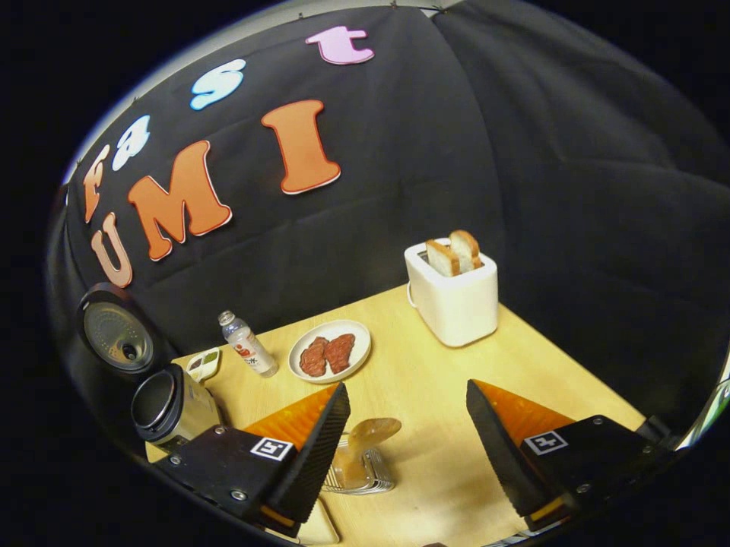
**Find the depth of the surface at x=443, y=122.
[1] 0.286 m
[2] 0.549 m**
2

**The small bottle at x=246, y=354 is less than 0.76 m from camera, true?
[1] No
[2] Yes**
2

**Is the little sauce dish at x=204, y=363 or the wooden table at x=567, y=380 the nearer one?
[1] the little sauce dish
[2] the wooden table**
2

